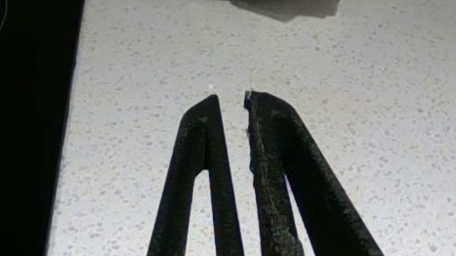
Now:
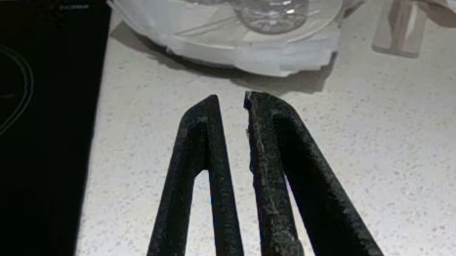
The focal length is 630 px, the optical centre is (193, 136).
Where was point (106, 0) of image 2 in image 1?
out of view
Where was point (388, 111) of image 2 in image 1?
[410, 39]
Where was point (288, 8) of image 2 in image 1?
out of view
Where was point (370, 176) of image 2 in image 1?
[390, 114]
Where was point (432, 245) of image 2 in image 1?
out of view
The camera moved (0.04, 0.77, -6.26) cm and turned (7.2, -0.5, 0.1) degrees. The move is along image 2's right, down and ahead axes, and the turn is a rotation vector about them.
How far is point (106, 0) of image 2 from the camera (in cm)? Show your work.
In image 1: out of view, so can't triangulate
Depth by eye ~ 69.6 cm
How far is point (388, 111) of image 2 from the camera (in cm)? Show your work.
In image 1: (410, 39)
Lens distortion: small
Corrected for the turn = (410, 39) rotated by (-7.2, 0.5, -0.1) degrees = (414, 118)
Parallax in x = 414 - 388 = 26 px
Pixels from centre = 414 - 193 = 221 px
Depth = (focal length * move right - pixels from centre * move ahead) / parallax = (630 * 0.04 - 221 * (-6.26)) / 26 = (25.2 - (-1383.46)) / 26 = 1408.66 / 26 = 54.2 cm
